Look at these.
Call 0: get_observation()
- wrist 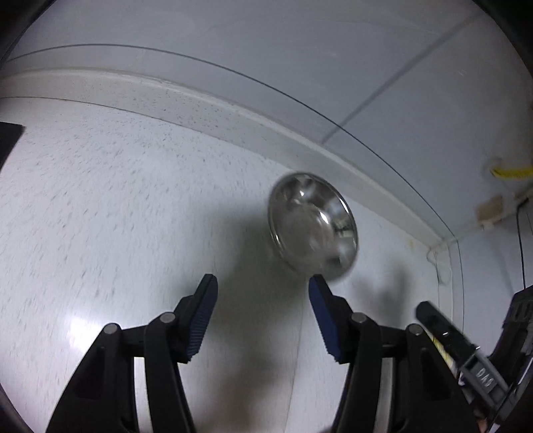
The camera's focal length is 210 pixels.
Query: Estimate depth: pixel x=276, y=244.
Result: Pixel x=276, y=244 sits about 0.203 metres away.
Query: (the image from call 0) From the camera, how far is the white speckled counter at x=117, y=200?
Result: It's 0.155 metres away.
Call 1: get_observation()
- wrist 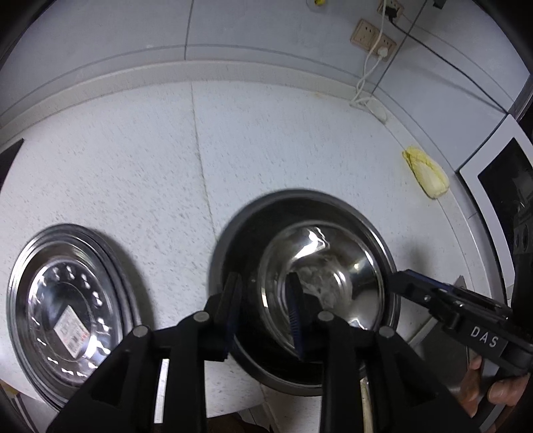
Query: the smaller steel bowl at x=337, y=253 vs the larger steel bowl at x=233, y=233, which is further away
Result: The smaller steel bowl is deeper.
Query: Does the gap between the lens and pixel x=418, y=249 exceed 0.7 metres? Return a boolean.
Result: false
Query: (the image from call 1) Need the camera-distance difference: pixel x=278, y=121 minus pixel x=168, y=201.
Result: My estimate is 0.125 metres.
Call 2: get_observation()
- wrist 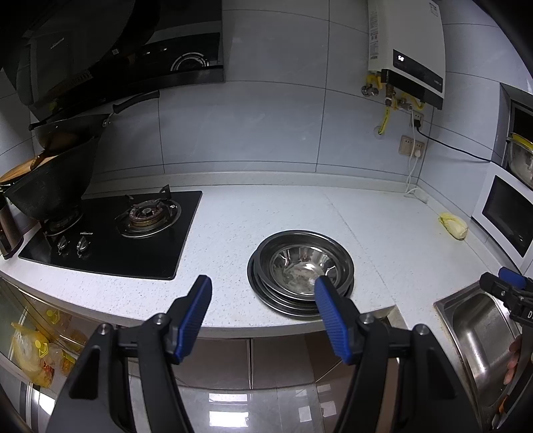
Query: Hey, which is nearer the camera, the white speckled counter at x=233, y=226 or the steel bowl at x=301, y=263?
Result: Going with the steel bowl.
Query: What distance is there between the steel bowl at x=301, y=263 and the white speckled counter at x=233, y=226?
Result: Estimated: 0.206 metres.
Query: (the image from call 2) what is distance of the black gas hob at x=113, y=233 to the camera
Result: Roughly 0.456 metres.
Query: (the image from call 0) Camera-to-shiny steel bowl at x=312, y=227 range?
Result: 0.235 metres.
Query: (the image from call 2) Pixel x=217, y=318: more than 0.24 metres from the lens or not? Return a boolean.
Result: true
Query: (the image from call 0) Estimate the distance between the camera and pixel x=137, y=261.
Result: 0.150 metres.
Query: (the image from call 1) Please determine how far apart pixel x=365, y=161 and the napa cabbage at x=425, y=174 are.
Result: approx 0.187 metres
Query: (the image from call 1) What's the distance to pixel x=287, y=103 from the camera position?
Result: 0.387 metres.
